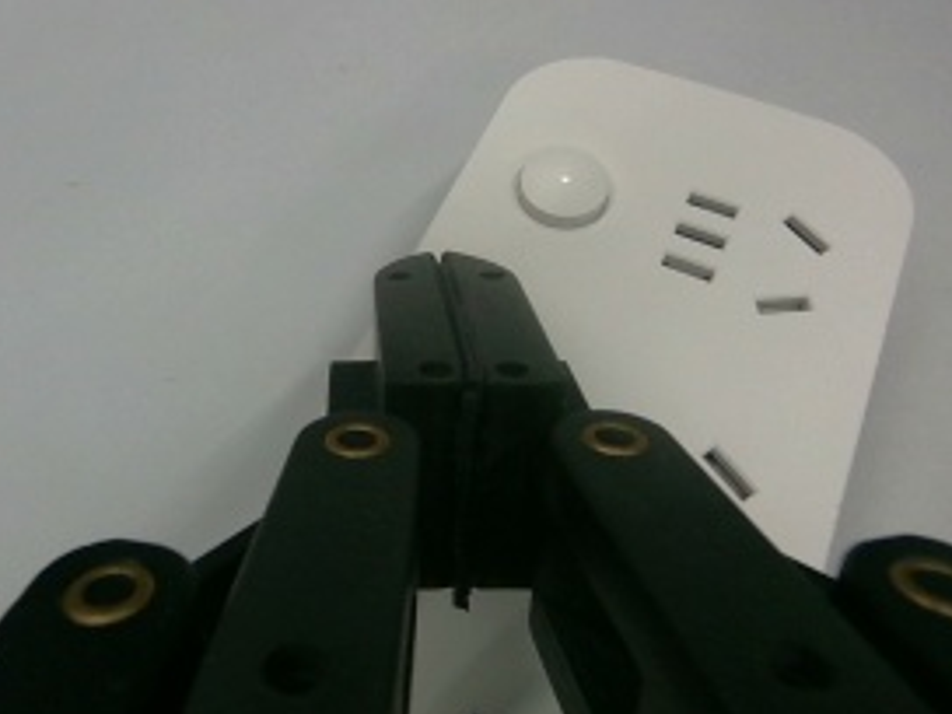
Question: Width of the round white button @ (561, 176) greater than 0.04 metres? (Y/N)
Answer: N.

